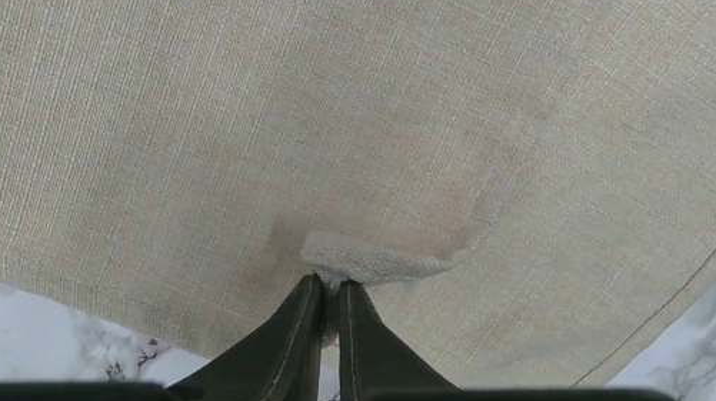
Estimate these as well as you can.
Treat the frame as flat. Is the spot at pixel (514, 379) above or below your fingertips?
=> Below
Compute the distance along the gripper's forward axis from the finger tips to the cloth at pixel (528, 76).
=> About 5.0cm
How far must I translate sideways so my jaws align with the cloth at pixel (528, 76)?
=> 5.5cm to the right
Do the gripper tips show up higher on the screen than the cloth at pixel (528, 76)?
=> No
